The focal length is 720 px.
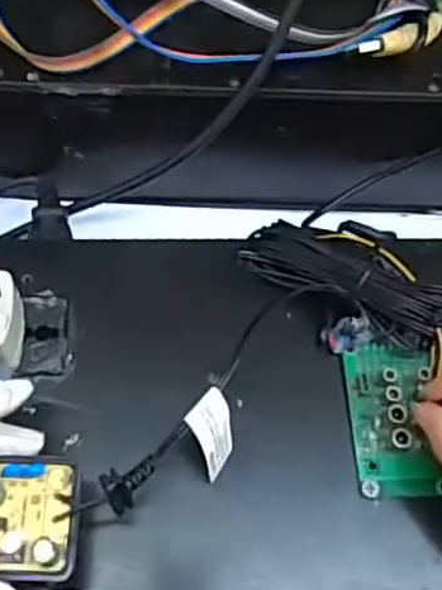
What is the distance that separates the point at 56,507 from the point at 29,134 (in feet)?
0.762

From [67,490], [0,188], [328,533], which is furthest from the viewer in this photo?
[0,188]

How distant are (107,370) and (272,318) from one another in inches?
3.26

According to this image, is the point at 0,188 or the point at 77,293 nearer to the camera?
the point at 77,293

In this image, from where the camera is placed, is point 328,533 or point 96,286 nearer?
point 328,533

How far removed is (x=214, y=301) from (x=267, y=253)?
0.118ft

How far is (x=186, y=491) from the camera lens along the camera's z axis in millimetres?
322

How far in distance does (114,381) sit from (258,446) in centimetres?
7.2

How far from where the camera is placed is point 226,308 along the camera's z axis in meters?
0.349

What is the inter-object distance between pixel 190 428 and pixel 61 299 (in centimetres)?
10.3

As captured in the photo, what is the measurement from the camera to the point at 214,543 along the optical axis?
317mm

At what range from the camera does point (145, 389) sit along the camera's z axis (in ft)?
1.103

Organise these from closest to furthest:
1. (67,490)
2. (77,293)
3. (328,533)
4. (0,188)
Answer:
(67,490), (328,533), (77,293), (0,188)

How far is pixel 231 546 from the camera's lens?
317mm

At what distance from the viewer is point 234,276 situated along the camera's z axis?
35.5cm

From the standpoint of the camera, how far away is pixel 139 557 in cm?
31.3

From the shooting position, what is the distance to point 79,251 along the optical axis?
0.366 meters

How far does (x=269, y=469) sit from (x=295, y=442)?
0.017 metres

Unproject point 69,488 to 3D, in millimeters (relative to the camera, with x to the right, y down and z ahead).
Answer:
(-55, 69, 265)

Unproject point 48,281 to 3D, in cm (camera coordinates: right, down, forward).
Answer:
(-8.6, -0.7, 35.5)

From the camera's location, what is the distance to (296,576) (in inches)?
12.33

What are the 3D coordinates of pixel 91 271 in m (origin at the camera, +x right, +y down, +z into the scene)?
(-0.065, -0.012, 0.360)
